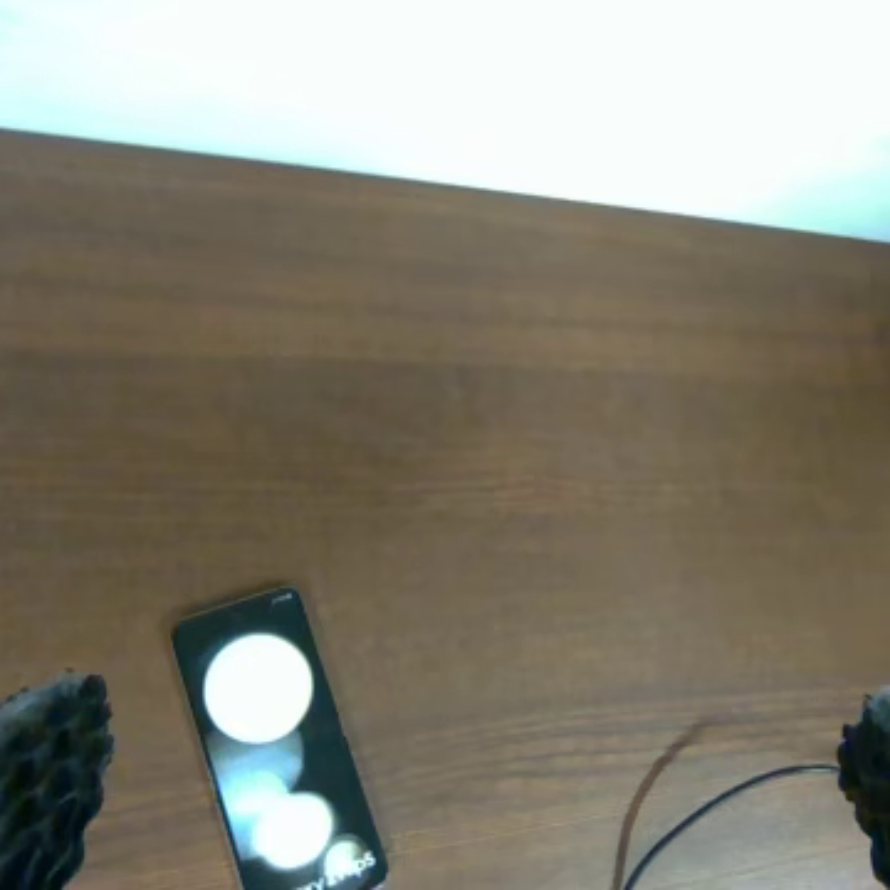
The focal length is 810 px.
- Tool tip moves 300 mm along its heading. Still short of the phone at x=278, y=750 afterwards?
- No.
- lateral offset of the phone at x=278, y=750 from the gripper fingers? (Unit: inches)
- 4.5 in left.
